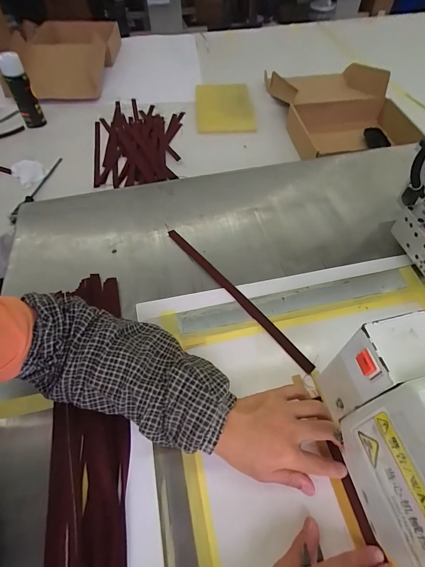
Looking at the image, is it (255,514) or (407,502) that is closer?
(407,502)

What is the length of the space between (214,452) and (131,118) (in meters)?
1.018

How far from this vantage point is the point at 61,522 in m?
0.331

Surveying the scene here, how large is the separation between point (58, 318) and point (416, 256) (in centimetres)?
55.0

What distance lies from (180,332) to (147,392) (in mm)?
133

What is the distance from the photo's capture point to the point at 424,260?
50.1cm

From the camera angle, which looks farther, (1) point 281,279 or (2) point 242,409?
(1) point 281,279

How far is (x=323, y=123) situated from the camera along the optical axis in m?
1.000

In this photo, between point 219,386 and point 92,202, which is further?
point 92,202

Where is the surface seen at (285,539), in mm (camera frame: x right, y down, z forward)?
(82, 287, 344)

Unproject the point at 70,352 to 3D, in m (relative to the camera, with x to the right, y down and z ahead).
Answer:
(-0.170, 0.083, 0.369)

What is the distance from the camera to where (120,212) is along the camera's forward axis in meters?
0.621

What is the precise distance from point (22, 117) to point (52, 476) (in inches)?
41.81

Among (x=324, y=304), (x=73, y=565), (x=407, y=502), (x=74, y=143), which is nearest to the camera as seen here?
(x=407, y=502)

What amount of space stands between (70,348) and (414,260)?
1.785 feet

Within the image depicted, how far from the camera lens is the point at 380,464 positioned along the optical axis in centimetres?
21.4

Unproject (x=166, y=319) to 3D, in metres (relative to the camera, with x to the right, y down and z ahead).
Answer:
(-0.073, 0.057, 0.491)

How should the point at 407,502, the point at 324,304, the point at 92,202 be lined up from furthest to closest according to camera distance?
1. the point at 92,202
2. the point at 324,304
3. the point at 407,502

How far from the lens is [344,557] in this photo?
1.011ft

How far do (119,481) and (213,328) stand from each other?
0.230m

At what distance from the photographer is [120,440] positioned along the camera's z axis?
380mm

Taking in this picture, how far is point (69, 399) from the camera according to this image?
0.382 meters

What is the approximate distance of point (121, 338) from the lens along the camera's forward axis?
0.393 m
